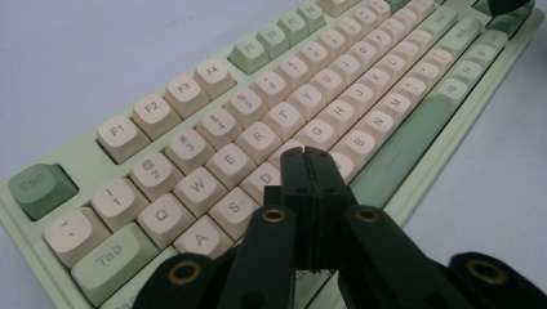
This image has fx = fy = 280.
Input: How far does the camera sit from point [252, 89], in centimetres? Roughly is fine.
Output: 15 cm.
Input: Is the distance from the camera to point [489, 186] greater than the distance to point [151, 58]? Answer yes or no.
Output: No.
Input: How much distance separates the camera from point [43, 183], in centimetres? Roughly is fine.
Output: 11 cm.
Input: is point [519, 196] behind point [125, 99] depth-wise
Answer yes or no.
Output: No.
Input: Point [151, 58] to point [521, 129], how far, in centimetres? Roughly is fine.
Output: 27 cm.
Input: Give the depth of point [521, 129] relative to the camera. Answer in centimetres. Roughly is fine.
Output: 19 cm.
